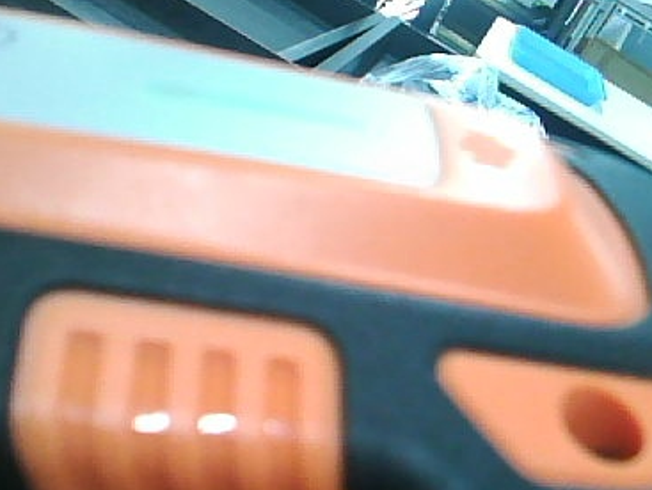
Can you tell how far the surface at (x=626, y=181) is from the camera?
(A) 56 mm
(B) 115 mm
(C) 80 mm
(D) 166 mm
C
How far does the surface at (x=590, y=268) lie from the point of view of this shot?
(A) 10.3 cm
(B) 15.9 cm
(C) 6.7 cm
C
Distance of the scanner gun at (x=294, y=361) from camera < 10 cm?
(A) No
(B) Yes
B
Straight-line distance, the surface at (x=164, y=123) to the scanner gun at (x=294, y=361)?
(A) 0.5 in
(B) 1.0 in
B
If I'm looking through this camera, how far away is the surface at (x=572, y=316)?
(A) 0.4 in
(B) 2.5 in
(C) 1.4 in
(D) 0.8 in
B
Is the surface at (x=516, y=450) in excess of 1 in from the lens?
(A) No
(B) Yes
B
